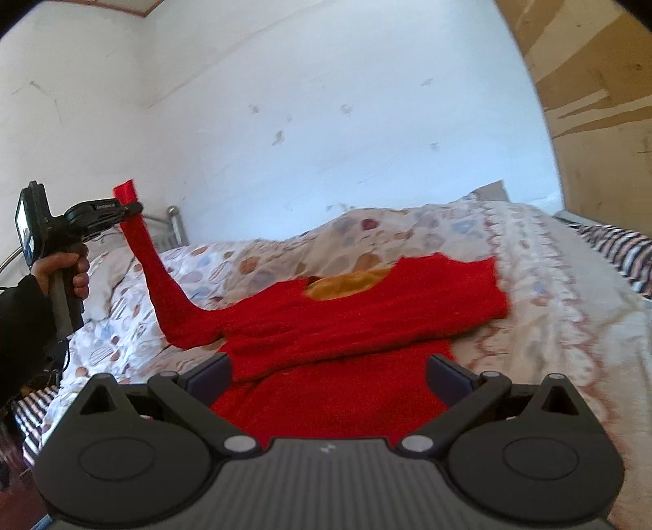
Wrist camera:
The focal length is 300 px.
distance from camera to the spot at (x=96, y=277) - 0.836 m
the spot at (x=241, y=118) camera range - 1.495 m
the spot at (x=464, y=82) depth (from camera) - 1.066 m
distance camera to the spot at (x=559, y=144) - 0.922 m
farthest of the spot at (x=405, y=141) and the spot at (x=508, y=268) - the spot at (x=405, y=141)
